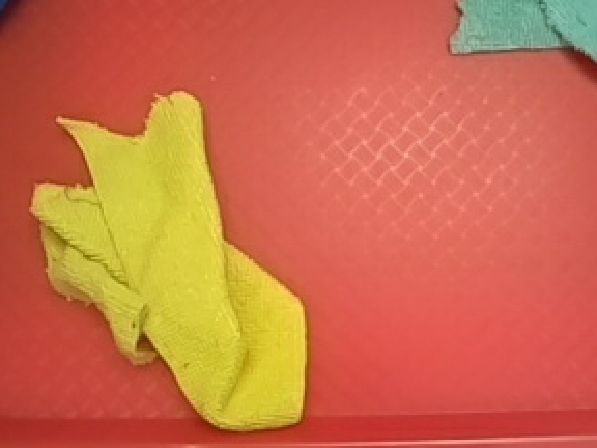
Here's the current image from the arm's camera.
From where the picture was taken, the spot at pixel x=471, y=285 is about 295 mm away.
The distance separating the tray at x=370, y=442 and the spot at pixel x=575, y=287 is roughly 113 mm.
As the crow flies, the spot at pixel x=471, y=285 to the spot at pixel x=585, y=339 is 56 mm.
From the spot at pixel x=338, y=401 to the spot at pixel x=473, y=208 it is 103 mm.
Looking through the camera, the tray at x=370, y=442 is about 275 mm away.
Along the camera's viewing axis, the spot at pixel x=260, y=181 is 309 mm out.
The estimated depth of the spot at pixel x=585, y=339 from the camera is 288 mm.
